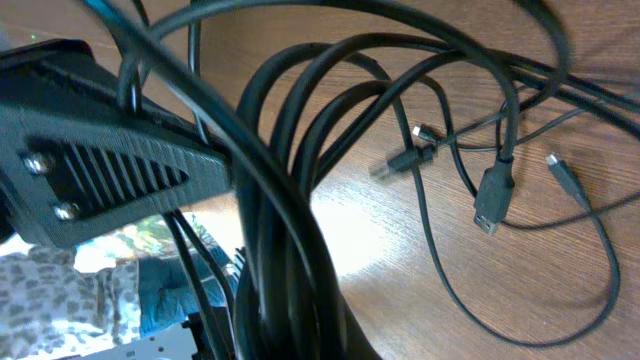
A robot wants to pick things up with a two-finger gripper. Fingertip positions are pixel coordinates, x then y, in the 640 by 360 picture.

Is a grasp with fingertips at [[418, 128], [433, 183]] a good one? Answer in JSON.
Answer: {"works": true}

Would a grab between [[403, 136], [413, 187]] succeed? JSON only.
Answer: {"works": true}

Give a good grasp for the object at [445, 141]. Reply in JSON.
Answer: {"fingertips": [[409, 188], [422, 125]]}

